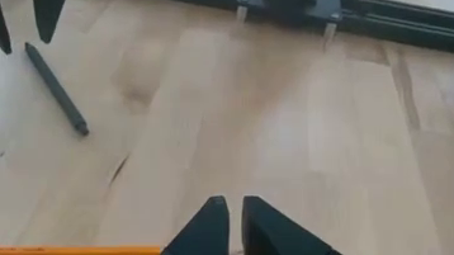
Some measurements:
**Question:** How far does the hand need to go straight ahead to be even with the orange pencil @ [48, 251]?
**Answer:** 11.7 cm

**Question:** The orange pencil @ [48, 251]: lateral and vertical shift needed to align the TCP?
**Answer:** Left 10.3 cm; down 8.9 cm

